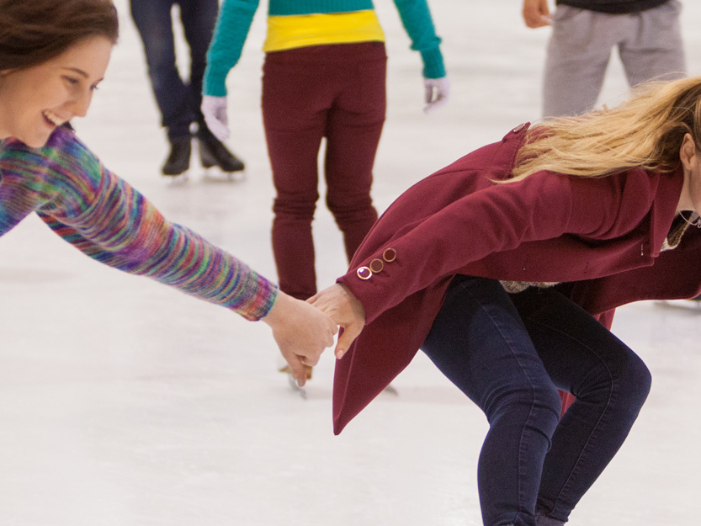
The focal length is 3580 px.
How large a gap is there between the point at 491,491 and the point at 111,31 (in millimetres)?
958

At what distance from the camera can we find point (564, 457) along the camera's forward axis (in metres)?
4.56

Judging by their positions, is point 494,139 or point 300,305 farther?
point 494,139

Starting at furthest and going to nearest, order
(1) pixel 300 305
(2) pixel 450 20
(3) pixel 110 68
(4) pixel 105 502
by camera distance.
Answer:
(2) pixel 450 20 → (3) pixel 110 68 → (4) pixel 105 502 → (1) pixel 300 305

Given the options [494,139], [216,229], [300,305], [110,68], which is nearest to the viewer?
[300,305]

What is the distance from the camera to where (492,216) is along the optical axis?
424 cm

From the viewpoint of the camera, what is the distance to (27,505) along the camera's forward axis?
570 centimetres

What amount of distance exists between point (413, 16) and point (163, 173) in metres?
3.94

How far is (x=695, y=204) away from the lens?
14.5 feet

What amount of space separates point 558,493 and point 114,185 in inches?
38.1

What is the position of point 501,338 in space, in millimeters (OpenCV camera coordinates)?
(187, 94, 4457)

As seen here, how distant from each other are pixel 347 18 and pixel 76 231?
3.11m

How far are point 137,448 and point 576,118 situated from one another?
6.21 feet

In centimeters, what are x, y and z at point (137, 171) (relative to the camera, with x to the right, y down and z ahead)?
(-70, -30, 1172)

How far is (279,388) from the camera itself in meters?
7.17

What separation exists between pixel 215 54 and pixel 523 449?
3.19 m

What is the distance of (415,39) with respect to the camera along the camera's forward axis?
24.4 feet

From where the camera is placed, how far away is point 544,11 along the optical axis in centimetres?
872

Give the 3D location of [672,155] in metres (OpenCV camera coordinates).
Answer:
(0.39, -0.13, 4.38)

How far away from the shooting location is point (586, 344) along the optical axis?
4.62m

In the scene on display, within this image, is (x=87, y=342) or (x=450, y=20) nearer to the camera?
(x=87, y=342)

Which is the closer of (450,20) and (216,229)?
(216,229)

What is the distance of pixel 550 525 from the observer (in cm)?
456
